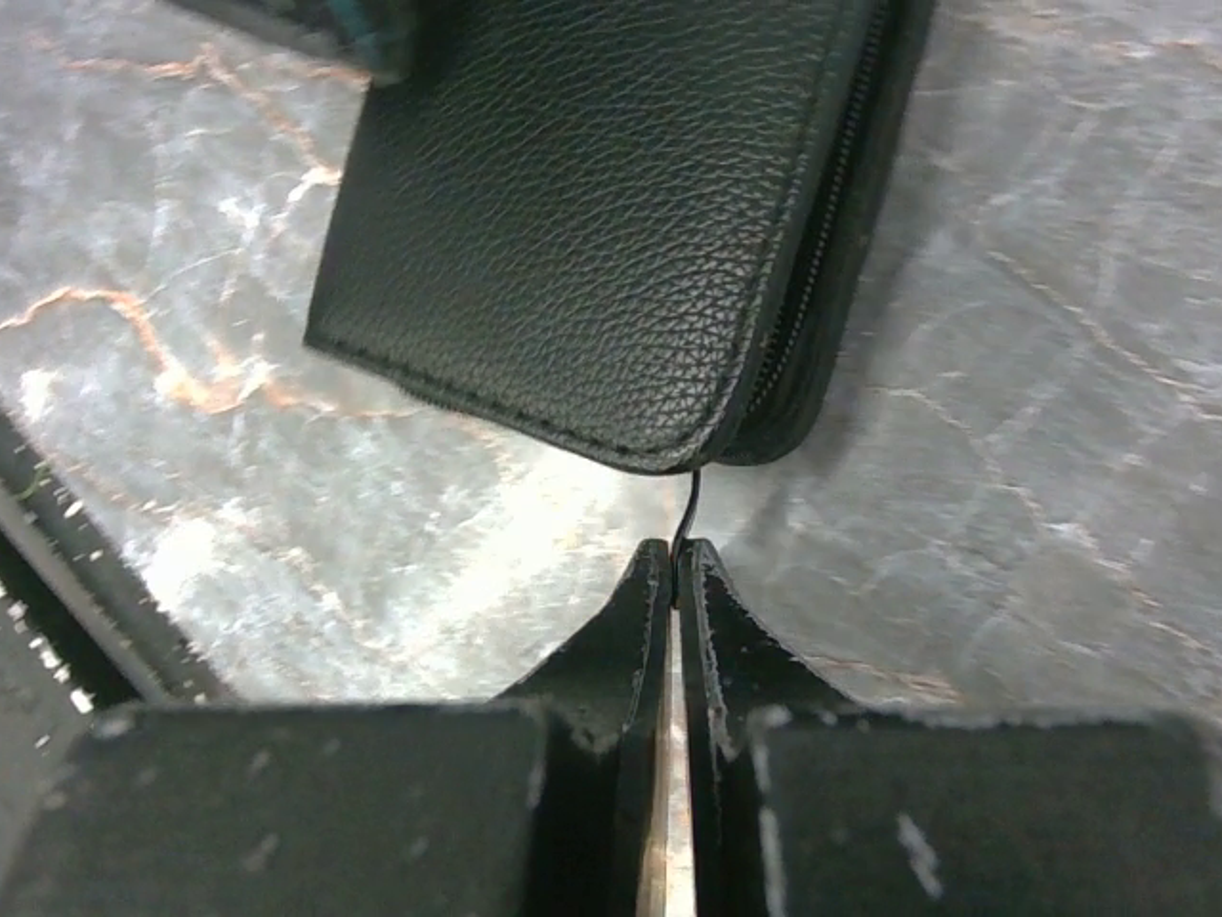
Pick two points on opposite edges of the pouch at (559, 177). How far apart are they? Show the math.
Actual span ~ 10.5 cm
Endpoints: (358, 124), (863, 258)
Span in pixels = sqrt((863 - 358)**2 + (258 - 124)**2) = 522 px
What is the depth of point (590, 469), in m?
0.177
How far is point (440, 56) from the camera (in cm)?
16.0
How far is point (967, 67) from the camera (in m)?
0.156
